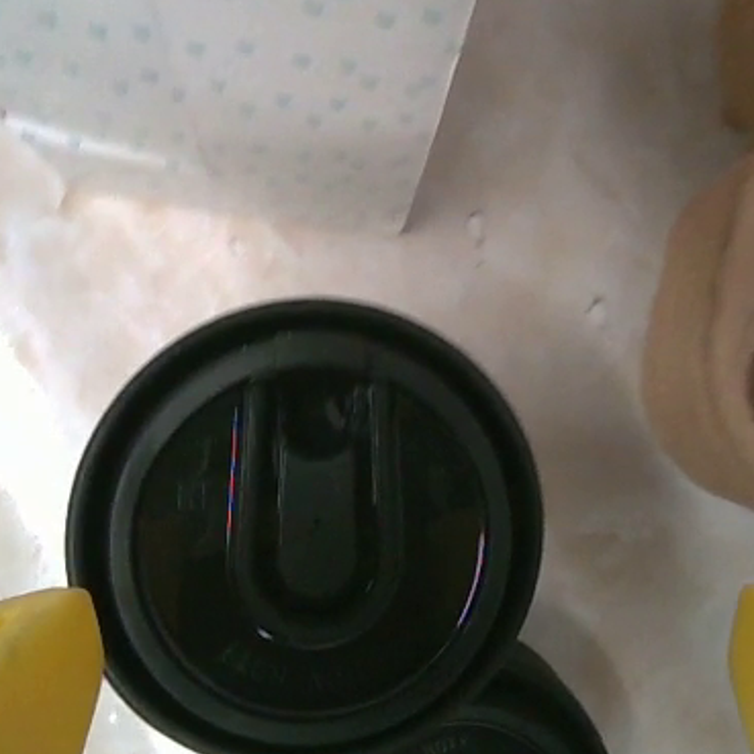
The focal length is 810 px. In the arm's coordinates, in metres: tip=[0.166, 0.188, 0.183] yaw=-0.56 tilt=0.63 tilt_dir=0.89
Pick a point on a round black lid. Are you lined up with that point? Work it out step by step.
Round black lid: at (303, 528)
Where the gripper would land if lowered vertically: (386, 566)
Gap right in the image ≈ -0.015 m
Gap up in the image ≈ 0.007 m
Image right, in the arm's axes = (cos(yaw), sin(yaw)) = (cos(-0.56), sin(-0.56)) = (0.847, -0.531)
Image up, in the arm's axes = (-sin(yaw), cos(yaw)) = (0.531, 0.847)
Move = gap right × image right + gap up × image up = -0.015 × (0.847, -0.531) + 0.007 × (0.531, 0.847) = (-0.009, 0.014) m
New position = tip + move = (0.166, 0.188) + (-0.009, 0.014) = (0.157, 0.202) m
Distance to move = √((-0.009)² + 0.014²) = 0.017 m
Lined up (within 0.02 m)? 0.017 < 0.02, so yes
